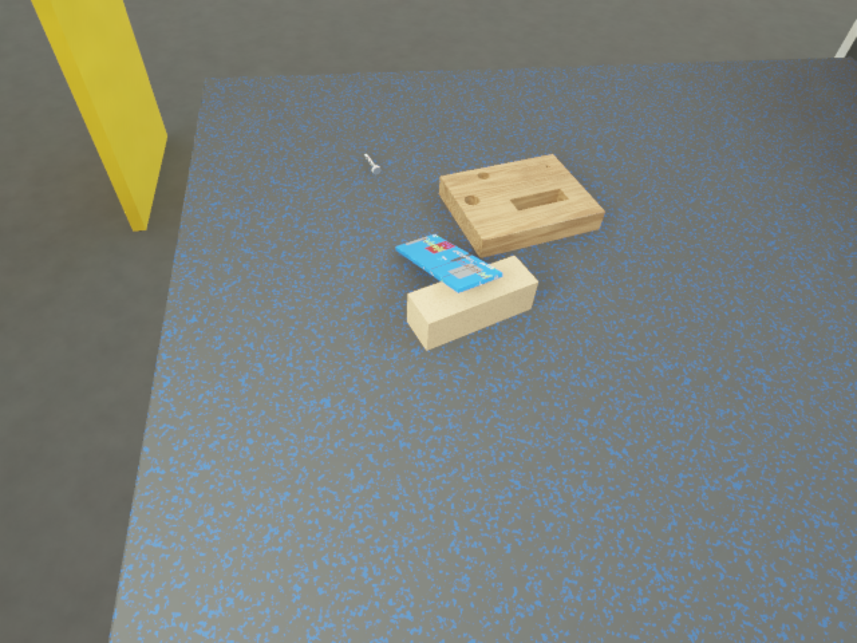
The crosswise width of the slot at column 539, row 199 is 0.019 meters.
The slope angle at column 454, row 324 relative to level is 90 deg.
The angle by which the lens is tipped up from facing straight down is 41 deg.
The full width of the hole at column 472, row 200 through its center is 0.016 meters.
